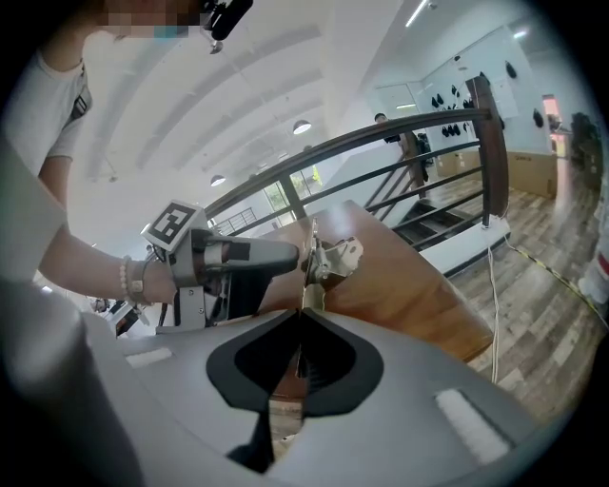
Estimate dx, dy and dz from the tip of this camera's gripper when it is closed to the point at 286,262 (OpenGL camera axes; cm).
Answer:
(-1.0, 2.7, -5.6)

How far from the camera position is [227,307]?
16.6 centimetres

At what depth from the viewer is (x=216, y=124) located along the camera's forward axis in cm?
302.9

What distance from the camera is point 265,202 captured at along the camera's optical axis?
22.576 ft

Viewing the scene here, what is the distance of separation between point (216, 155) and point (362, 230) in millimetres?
6060

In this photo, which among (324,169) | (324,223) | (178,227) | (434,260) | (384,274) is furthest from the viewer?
(324,169)

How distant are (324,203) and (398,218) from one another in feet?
3.89

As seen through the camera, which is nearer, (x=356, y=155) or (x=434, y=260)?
(x=434, y=260)

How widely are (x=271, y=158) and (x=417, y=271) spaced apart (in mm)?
7425

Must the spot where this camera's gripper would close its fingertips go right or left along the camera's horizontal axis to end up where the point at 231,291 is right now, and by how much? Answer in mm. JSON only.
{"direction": "left", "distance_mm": 81}

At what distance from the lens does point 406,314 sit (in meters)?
0.10

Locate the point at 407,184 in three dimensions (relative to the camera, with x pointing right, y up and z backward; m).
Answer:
(1.640, 0.867, -1.840)

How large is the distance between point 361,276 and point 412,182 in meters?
2.51

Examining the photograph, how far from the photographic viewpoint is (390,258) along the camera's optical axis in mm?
183

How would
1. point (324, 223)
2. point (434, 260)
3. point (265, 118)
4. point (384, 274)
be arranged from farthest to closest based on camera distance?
1. point (265, 118)
2. point (434, 260)
3. point (324, 223)
4. point (384, 274)

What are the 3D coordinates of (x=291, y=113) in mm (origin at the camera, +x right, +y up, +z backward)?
(-319, 4228, -3884)

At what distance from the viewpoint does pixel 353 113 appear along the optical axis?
2.71 m

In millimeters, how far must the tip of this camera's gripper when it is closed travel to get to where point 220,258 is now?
97

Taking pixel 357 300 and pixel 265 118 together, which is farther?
pixel 265 118

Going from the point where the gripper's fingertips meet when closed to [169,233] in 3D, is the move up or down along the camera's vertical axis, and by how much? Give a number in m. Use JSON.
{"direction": "up", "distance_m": 0.061}

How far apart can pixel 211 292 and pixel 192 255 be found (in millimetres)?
52

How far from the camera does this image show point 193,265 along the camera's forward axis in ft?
0.43

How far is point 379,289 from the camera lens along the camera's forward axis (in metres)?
0.15

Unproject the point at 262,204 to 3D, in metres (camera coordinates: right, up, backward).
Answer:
(-1.945, 1.757, -6.922)

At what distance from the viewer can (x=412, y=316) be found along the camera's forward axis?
9.8 cm

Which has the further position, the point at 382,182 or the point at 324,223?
the point at 382,182

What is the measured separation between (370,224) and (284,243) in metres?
0.22
